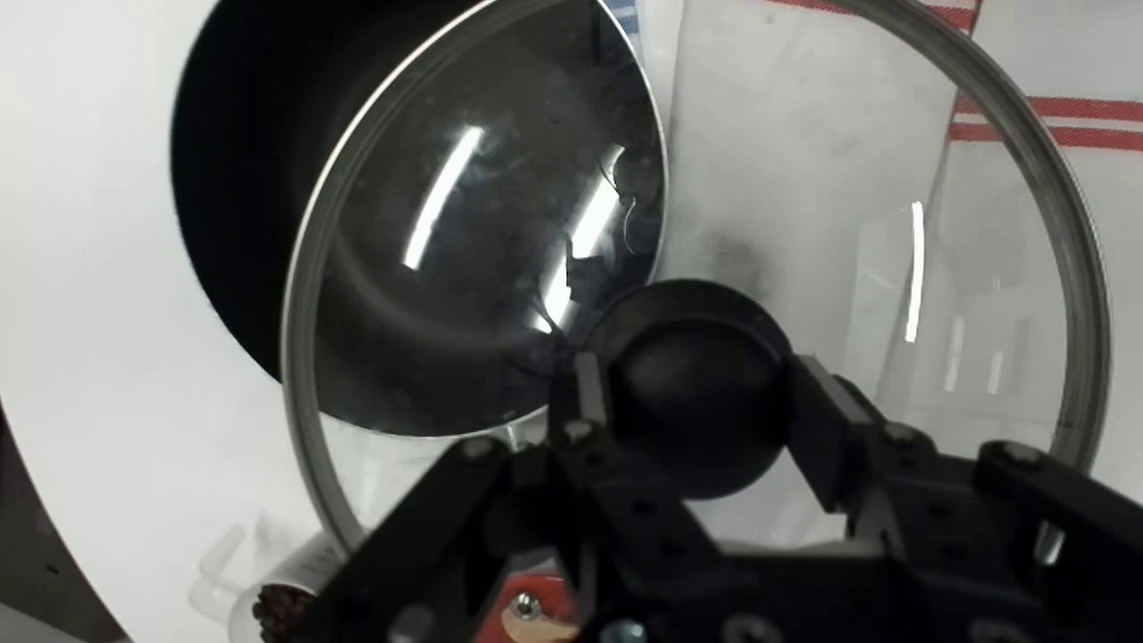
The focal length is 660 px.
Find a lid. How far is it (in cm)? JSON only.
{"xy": [807, 233], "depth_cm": 37.8}
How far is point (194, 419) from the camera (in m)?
0.48
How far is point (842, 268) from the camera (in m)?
0.38
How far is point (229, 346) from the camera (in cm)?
46.7
